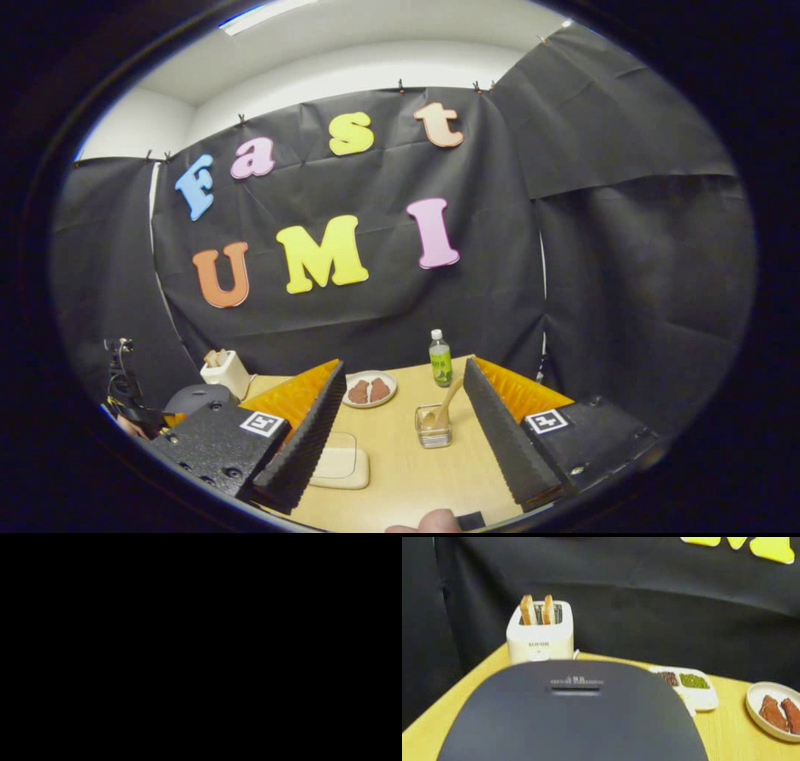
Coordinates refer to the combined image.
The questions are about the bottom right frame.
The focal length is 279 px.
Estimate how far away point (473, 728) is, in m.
0.21
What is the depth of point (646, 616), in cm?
70.5
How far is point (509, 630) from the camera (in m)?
0.47
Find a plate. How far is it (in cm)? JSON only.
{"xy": [782, 711], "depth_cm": 49.2}
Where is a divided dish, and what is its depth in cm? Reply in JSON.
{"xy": [692, 683], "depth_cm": 57.6}
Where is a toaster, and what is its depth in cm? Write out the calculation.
Pixel: (540, 630)
Endpoints: (506, 634), (572, 628)
Apparent size = sqrt((572 - 506)**2 + (634 - 628)**2) = 66 px
Physical size ~ 11.4 cm
Depth = focal length * physical size / apparent size = 279 * 11.4 / 66 = 48.2 cm
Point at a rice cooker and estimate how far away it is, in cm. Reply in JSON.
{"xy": [573, 746], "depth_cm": 19.6}
